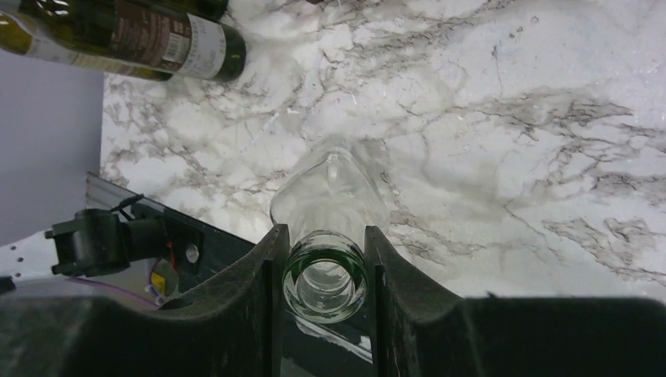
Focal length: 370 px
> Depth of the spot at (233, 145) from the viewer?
50.1 cm.
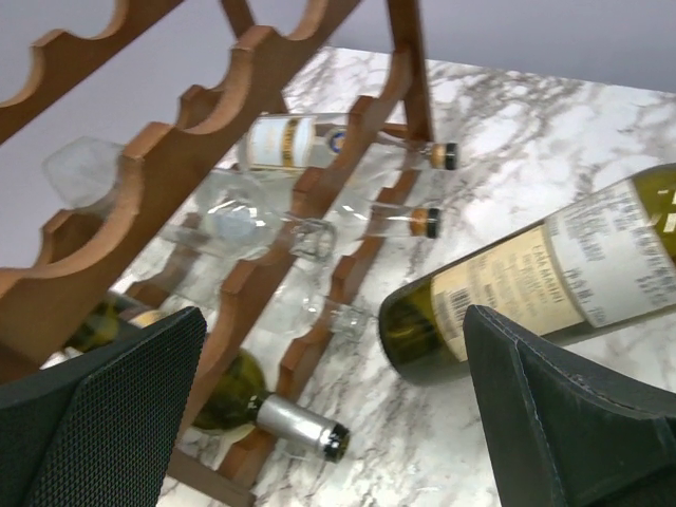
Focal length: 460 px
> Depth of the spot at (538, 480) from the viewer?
9.2 cm.
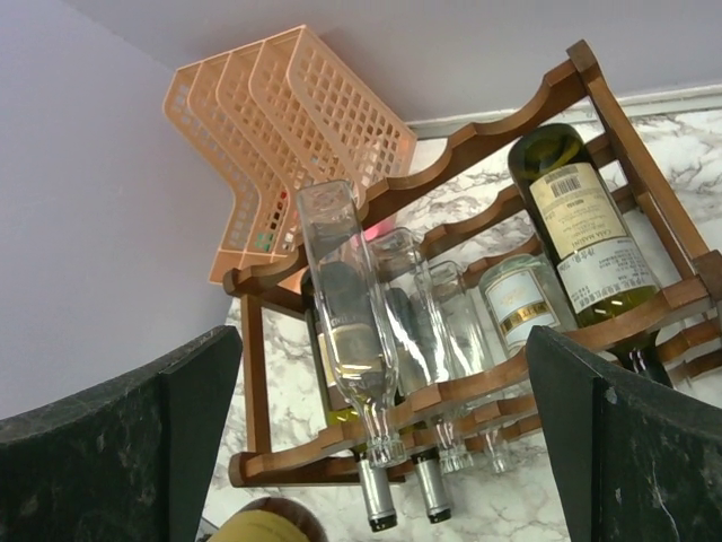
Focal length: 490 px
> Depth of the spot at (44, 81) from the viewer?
79.4 cm.
